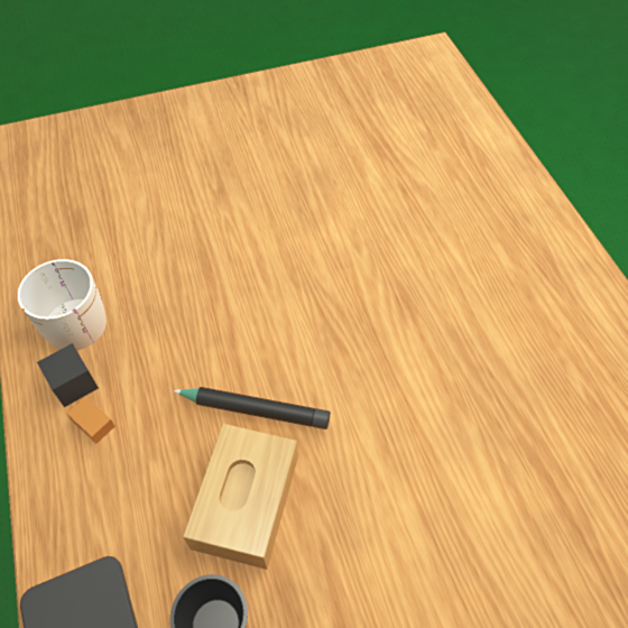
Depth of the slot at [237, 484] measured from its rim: 0.008 m
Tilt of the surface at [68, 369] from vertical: 90°
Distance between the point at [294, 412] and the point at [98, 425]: 0.159 m
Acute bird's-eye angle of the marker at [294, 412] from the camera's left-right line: 12°
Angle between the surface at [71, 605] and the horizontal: 0°
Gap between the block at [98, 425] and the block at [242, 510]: 0.094 m
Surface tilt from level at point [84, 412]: 0°
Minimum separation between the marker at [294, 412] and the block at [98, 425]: 0.055 m
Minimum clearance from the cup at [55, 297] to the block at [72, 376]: 0.011 m
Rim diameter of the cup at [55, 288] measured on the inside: 0.059 m
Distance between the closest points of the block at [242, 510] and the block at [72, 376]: 0.124 m
